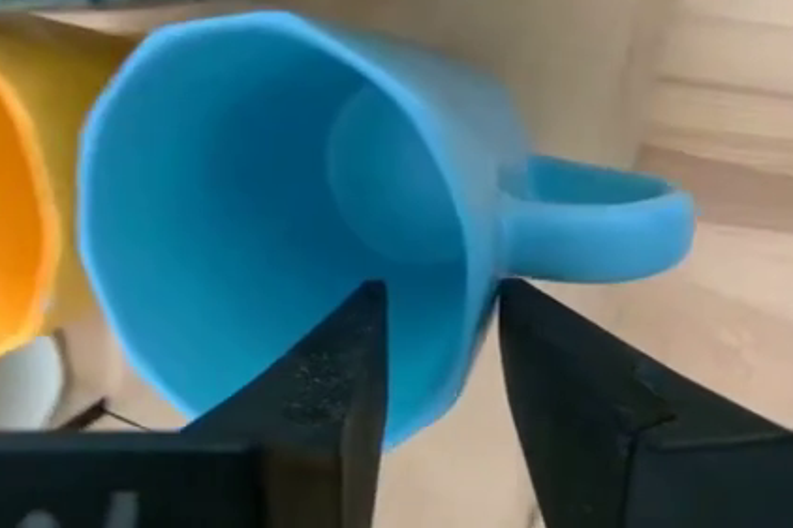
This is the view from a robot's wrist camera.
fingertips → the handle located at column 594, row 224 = 3 centimetres.
